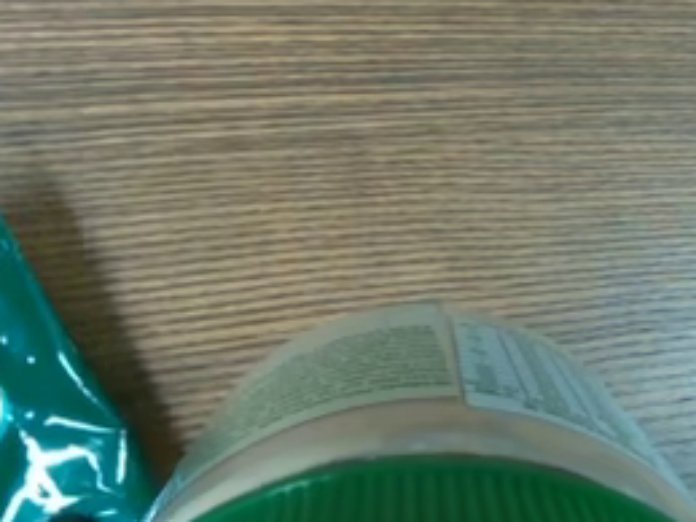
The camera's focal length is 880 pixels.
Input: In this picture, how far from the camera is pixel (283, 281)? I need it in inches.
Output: It's 7.2 inches away.
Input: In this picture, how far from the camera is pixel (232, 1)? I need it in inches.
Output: It's 7.4 inches away.
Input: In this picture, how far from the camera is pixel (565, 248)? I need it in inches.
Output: It's 7.7 inches away.
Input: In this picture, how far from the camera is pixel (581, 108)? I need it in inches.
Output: It's 8.0 inches away.
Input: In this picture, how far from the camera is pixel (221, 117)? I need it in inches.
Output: It's 7.3 inches away.
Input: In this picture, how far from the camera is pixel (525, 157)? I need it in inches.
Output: It's 7.8 inches away.
